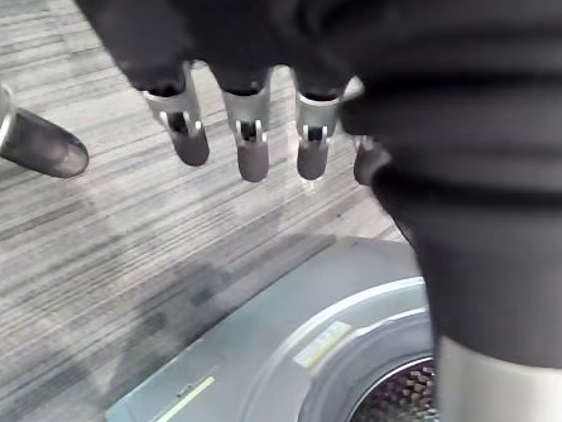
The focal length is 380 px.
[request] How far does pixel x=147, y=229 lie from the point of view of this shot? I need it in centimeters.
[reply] 62.1 cm.
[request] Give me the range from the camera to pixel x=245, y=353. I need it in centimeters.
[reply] 57.6 cm.
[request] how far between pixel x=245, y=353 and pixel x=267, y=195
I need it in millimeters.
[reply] 299 mm.
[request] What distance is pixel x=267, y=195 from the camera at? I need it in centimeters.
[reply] 74.2 cm.
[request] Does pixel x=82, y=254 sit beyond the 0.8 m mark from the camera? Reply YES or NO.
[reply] NO.
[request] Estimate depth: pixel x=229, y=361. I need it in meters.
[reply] 0.571 m.
